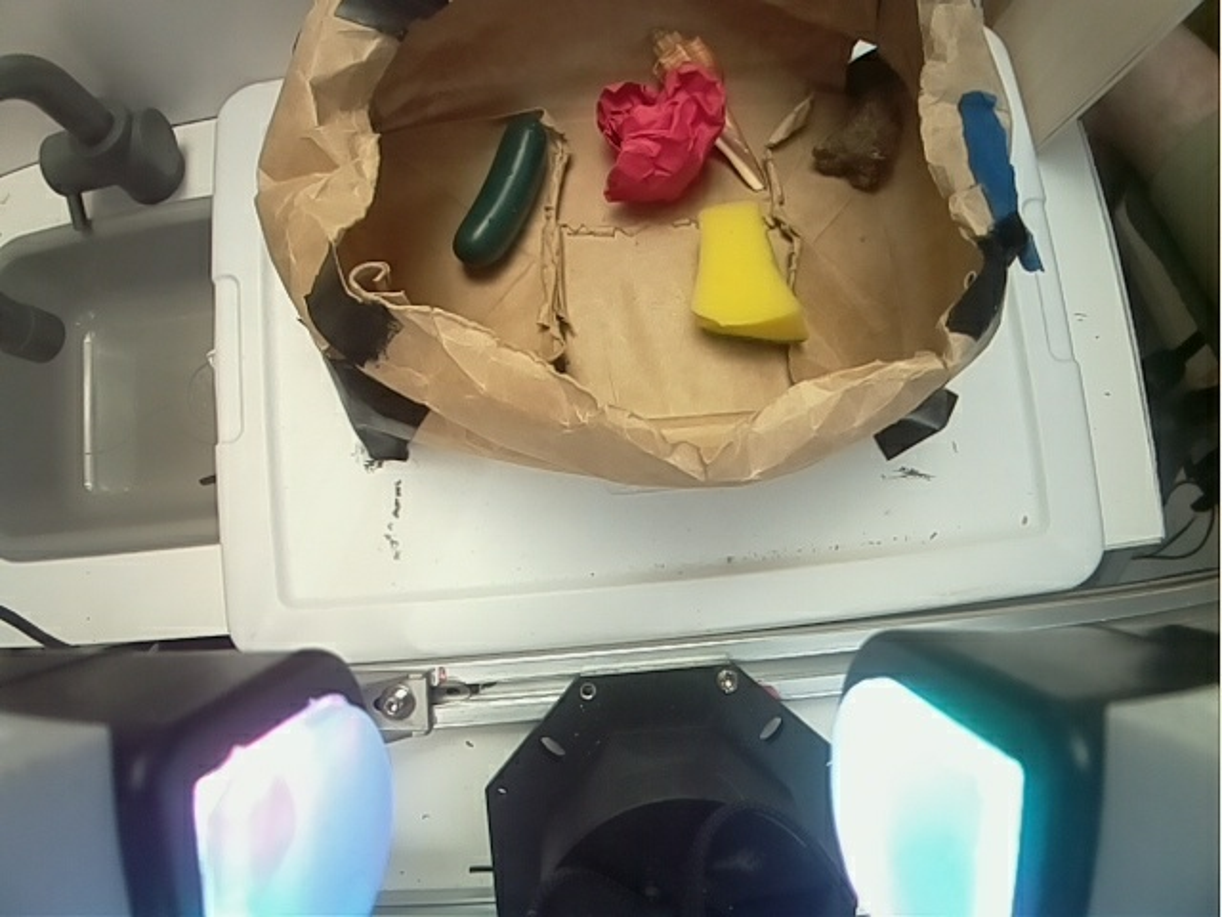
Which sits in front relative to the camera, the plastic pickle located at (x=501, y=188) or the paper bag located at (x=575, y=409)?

The paper bag.

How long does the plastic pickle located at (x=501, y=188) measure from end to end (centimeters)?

About 7.4 cm.

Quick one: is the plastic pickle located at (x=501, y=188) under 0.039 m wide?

Yes.

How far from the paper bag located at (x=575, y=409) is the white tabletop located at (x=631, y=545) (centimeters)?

About 13.4 cm.

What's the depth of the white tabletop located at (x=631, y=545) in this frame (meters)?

About 0.286 m.

